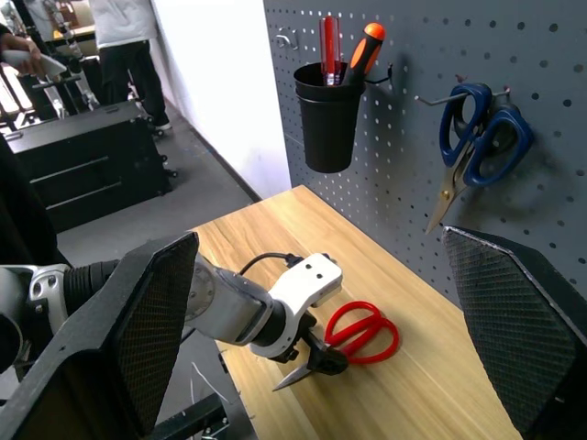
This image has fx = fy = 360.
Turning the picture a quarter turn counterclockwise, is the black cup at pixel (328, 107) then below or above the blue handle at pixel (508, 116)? Below
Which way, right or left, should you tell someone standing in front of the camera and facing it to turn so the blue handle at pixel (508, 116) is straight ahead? Left
